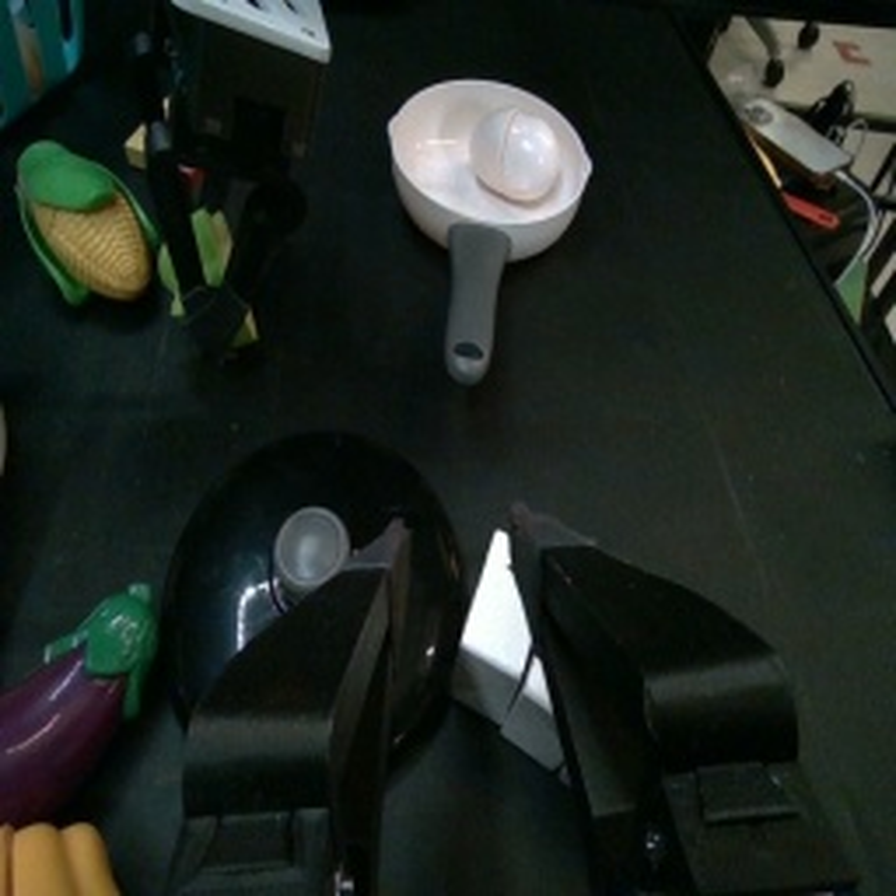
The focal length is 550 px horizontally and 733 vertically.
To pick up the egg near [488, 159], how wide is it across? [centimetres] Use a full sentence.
A gripper closing on the egg near [488, 159] needs an opening of about 5.0 cm.
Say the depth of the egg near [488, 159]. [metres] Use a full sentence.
In camera coordinates, the egg near [488, 159] has a depth of 0.323 m.
